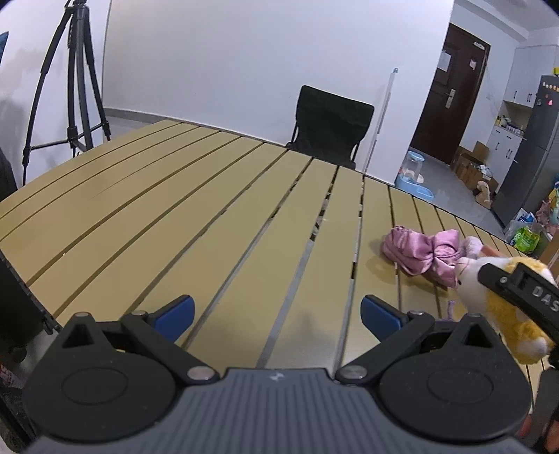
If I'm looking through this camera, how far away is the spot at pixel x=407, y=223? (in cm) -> About 41.6 cm.
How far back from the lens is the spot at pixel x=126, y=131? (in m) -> About 1.813 m.
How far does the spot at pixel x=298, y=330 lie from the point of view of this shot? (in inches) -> About 8.6 in.
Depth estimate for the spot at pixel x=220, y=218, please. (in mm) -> About 320 mm.
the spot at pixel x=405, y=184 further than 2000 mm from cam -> Nope.
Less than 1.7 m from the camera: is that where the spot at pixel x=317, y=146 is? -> Yep.
